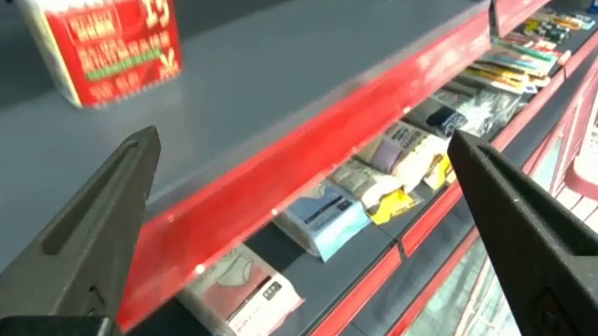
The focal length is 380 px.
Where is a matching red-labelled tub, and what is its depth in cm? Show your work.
Pixel: (96, 21)
Endpoints: (33, 32), (174, 12)
Size in pixels = √((174 − 33)² + (32 − 12)²) = 142 px
Physical size ≈ 8.4 cm
Depth = focal length × physical size ÷ size in pixels = 380 × 8.4 ÷ 142 = 22.5 cm
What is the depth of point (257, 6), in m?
0.381
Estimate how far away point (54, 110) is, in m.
0.256
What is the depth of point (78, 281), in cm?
7.6
